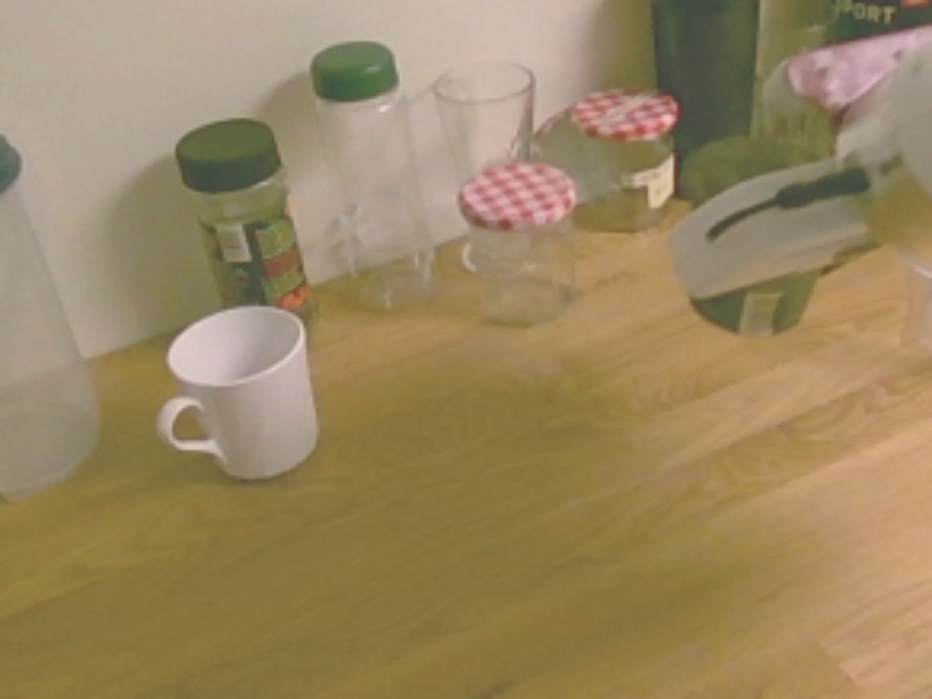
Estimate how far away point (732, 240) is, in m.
0.561
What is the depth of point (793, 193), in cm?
53.4
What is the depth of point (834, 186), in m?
0.543
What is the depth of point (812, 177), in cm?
56.1
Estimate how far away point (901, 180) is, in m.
0.529
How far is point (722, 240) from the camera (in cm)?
56.5
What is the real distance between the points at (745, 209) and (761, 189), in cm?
2.1
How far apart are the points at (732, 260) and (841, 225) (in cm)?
5.1
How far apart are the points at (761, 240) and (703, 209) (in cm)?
3.6
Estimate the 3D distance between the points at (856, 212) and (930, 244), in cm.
3.6
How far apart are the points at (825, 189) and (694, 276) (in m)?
0.079
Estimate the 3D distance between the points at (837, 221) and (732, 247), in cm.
4.8
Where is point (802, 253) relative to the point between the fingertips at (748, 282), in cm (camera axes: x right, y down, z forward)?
0.9, -0.3, -14.7
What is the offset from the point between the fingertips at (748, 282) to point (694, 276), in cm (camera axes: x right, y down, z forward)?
-4.2, 0.8, -14.8
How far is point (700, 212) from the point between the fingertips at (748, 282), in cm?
17.0
